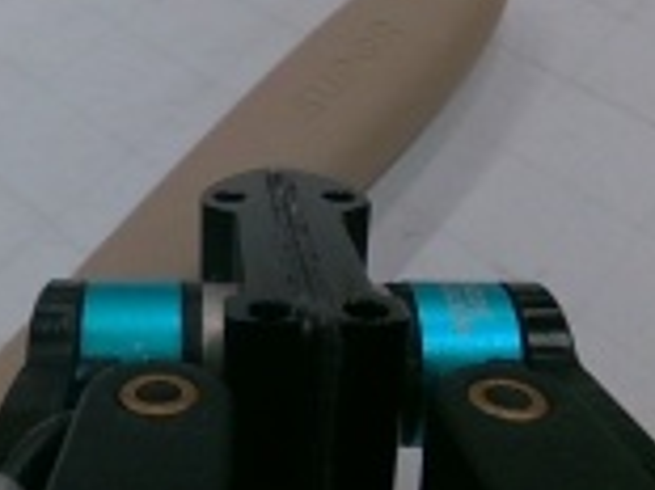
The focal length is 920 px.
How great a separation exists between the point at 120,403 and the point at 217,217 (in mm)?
28

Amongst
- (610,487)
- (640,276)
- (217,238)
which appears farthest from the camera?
(640,276)

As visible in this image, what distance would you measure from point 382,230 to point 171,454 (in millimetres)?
87

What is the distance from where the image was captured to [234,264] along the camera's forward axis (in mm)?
89

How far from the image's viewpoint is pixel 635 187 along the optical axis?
154 mm

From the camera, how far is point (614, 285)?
14.4 cm

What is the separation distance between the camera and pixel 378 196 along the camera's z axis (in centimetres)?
14.8

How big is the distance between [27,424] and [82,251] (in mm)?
74

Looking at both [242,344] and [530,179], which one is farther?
[530,179]

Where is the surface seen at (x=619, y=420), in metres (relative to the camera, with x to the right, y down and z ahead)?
(0.022, 0.014, 0.076)

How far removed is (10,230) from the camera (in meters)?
0.14

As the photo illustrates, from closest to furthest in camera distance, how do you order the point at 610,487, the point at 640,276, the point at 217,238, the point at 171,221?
the point at 610,487
the point at 217,238
the point at 171,221
the point at 640,276

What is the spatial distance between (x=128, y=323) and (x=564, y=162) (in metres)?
0.10

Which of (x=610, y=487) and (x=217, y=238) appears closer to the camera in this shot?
(x=610, y=487)

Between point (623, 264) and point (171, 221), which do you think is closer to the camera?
point (171, 221)

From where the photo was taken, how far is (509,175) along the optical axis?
0.505 feet

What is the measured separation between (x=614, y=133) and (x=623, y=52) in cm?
1.9

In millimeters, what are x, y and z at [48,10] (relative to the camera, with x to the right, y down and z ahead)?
(-54, -46, 171)

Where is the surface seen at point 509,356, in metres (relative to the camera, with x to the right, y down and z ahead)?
(0.015, 0.009, 0.081)

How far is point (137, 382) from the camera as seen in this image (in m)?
0.07

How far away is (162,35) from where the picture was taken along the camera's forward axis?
16.9 centimetres

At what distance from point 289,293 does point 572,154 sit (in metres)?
0.09

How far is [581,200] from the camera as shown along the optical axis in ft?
0.50
